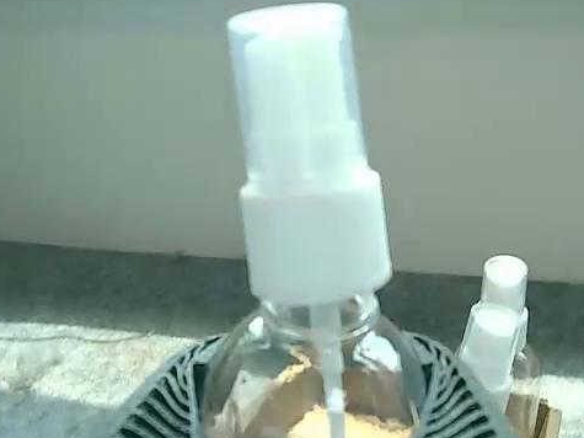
Input: which one is more distant pixel (466, 258) or pixel (535, 55)
Reply in plain English.
Output: Pixel (466, 258), by depth.
Input: Determine the distance from pixel (467, 386) to pixel (354, 15). (Unit: mm) Reply in plain English.
Output: Around 333 mm, point to point.
Input: Give me the range from the camera to pixel (194, 100). (Unit: mm) Reply in plain English.
Output: Approximately 450 mm.
